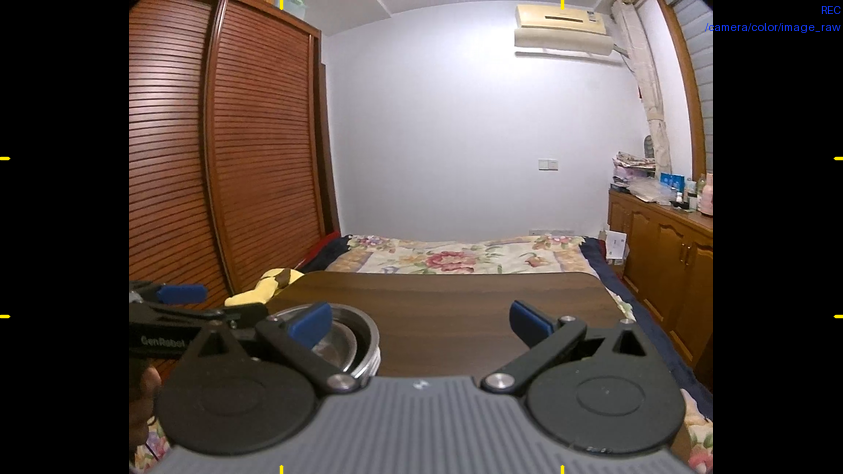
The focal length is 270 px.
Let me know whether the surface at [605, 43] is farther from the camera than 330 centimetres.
No
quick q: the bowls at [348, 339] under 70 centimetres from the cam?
Yes
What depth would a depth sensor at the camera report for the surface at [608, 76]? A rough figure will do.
About 163 centimetres
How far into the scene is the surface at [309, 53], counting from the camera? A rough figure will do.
About 118 centimetres
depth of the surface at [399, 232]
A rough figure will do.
About 252 centimetres
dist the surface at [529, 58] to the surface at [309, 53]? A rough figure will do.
About 174 centimetres
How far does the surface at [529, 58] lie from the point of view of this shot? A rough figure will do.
About 179 centimetres
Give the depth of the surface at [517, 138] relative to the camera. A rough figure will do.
About 204 centimetres
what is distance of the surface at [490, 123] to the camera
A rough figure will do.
About 206 centimetres
